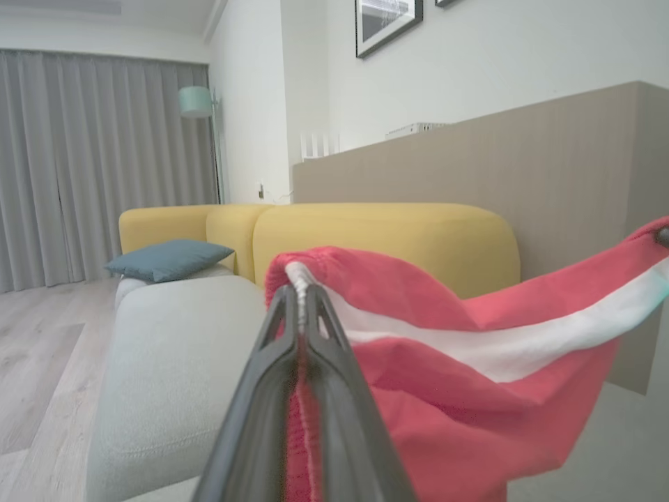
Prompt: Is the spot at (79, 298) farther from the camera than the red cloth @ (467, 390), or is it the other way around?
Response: The spot at (79, 298).

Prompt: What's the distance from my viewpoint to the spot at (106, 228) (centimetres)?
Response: 303.0cm.

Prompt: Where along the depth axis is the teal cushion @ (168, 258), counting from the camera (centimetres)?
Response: 155.5cm.

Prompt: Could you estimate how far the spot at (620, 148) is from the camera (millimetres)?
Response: 652mm.

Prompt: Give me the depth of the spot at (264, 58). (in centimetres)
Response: 202.7cm.

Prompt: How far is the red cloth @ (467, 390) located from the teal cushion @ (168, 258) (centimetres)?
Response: 165.8cm.

